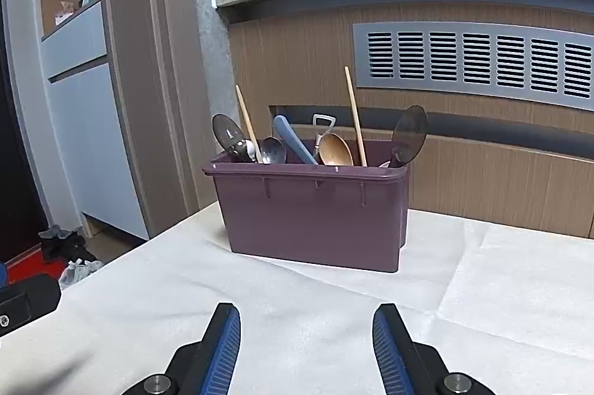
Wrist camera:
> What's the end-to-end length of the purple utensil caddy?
18cm
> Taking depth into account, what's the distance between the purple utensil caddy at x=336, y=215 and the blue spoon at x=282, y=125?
9cm
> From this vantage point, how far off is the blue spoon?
33cm
